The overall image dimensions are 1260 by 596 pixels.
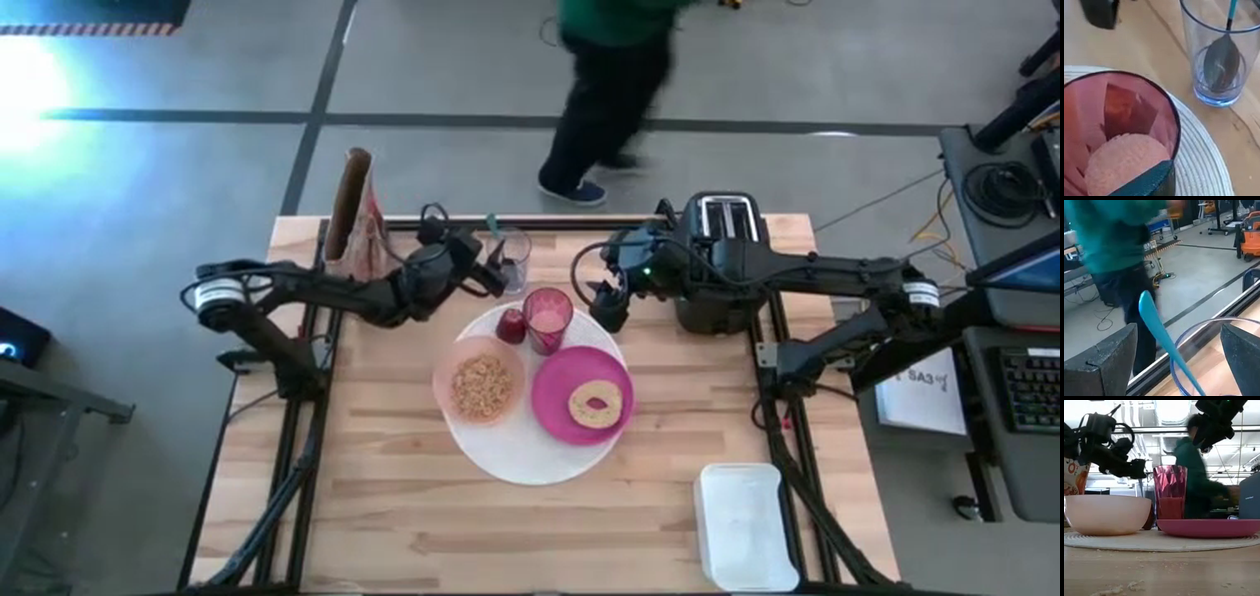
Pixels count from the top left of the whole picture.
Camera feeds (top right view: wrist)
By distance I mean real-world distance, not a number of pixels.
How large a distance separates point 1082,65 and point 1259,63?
0.225 meters

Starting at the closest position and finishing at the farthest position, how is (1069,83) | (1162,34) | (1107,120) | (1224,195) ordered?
(1069,83)
(1107,120)
(1224,195)
(1162,34)

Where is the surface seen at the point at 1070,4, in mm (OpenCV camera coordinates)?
(-123, -129, 493)

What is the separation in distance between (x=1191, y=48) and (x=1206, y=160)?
12.3 centimetres

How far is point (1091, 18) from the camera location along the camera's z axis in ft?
0.789

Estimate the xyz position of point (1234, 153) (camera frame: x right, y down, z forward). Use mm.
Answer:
(82, 62, 351)

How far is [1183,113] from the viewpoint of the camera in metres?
0.381

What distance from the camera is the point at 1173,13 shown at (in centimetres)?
46.9

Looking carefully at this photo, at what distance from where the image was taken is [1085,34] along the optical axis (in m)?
0.462

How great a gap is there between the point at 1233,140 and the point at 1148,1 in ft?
0.805

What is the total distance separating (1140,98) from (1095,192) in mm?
86

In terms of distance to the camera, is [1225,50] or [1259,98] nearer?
[1225,50]

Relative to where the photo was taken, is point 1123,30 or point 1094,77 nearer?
point 1094,77

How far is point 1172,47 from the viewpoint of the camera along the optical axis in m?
0.437

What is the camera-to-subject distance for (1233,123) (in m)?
0.371

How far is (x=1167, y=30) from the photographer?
1.490 feet

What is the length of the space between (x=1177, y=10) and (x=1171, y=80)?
0.391 ft

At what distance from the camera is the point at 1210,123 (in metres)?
0.374

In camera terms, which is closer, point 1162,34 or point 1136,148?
point 1136,148

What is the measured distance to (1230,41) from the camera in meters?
0.264

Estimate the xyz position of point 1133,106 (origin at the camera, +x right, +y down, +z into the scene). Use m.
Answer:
(-0.020, 0.007, 0.255)

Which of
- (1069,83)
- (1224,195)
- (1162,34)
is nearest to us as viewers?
(1069,83)

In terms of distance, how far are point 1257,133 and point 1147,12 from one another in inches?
9.24
